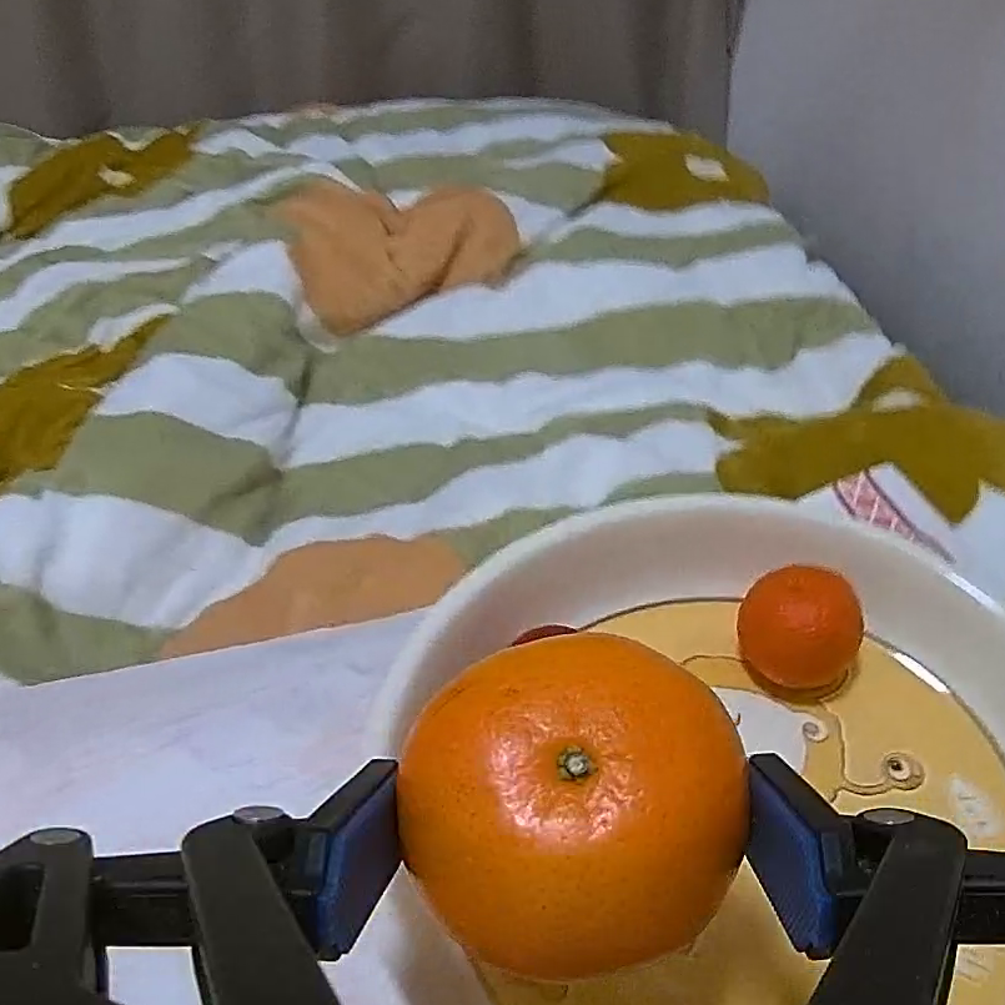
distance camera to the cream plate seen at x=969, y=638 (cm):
26.4
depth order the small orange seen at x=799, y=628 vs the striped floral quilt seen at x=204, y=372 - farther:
striped floral quilt
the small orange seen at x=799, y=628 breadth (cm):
3.7
